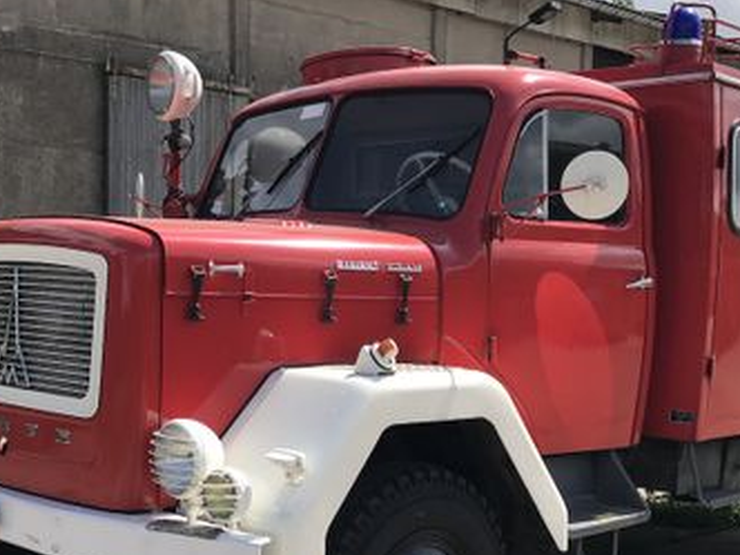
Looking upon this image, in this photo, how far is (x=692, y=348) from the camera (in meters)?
5.24

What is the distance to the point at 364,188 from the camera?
4783mm

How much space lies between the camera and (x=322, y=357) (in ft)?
13.1

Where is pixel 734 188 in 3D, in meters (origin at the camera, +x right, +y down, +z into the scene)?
(1.58, -0.38, 5.39)

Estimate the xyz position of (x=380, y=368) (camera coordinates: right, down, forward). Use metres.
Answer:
(0.03, 0.29, 3.80)

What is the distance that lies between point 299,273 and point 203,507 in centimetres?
90

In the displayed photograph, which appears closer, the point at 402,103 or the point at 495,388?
the point at 495,388

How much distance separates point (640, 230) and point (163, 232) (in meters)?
2.30

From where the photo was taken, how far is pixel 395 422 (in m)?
3.71

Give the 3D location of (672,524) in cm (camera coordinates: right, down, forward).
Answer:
(198, 162, 792)

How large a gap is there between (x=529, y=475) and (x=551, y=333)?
0.71 meters

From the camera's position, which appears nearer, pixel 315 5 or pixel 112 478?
pixel 112 478

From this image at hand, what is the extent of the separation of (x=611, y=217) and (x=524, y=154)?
57cm

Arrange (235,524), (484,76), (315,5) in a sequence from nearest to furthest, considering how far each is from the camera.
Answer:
(235,524) < (484,76) < (315,5)

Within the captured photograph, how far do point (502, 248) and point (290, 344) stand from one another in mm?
1018

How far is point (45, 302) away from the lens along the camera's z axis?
12.7ft

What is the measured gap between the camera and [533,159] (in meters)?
4.73

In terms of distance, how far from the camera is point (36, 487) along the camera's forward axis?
3.83 m

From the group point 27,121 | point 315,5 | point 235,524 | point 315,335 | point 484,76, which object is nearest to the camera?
point 235,524

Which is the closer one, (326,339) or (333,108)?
(326,339)

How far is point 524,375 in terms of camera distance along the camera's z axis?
15.1 ft

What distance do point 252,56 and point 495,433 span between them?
12.2 metres

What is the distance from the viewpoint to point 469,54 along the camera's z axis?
18991mm
